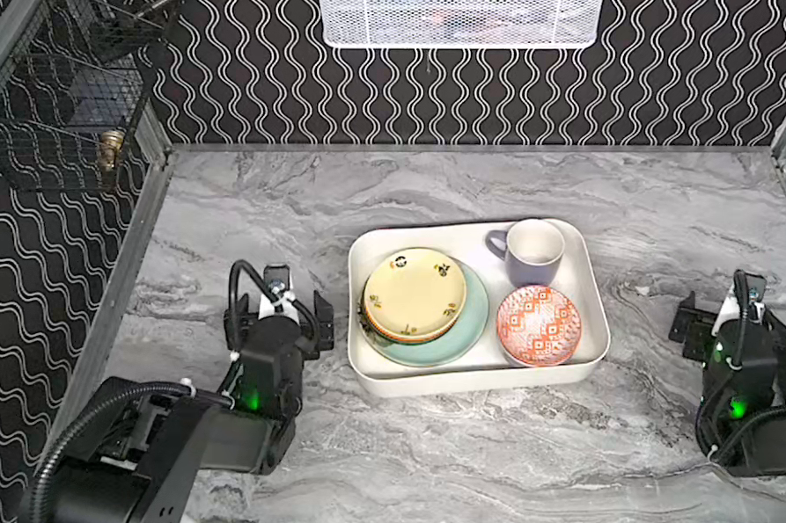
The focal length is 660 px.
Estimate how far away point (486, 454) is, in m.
0.876
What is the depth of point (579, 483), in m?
0.853
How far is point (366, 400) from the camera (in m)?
0.919
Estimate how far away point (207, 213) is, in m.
1.139
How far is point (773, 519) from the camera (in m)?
0.831
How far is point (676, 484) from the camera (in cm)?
84.9
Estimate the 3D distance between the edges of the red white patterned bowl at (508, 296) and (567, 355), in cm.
11.7
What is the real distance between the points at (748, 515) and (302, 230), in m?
0.767
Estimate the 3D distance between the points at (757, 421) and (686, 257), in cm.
44.8
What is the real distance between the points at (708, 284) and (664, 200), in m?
0.181
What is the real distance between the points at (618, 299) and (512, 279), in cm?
16.7
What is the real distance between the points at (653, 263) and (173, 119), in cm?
89.5
